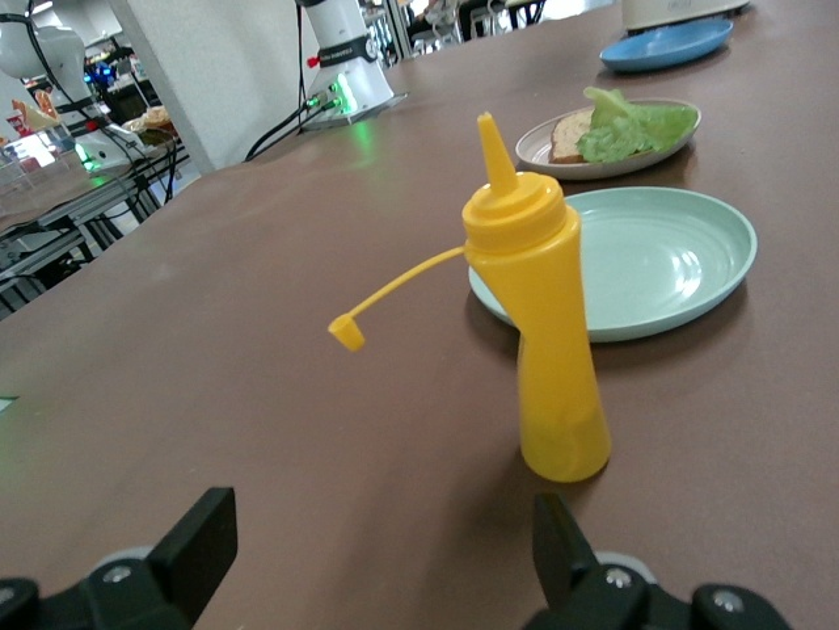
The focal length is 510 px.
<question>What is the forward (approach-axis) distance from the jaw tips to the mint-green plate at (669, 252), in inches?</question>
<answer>8.7 inches</answer>
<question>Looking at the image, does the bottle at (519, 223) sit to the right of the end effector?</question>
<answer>yes</answer>
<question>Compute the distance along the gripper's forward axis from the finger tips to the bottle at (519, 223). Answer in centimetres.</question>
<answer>1.9 centimetres</answer>
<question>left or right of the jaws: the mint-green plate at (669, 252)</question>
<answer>right</answer>
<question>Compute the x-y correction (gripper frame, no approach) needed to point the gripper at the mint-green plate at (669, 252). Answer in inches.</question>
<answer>7.7 inches to the right and 3.3 inches up</answer>
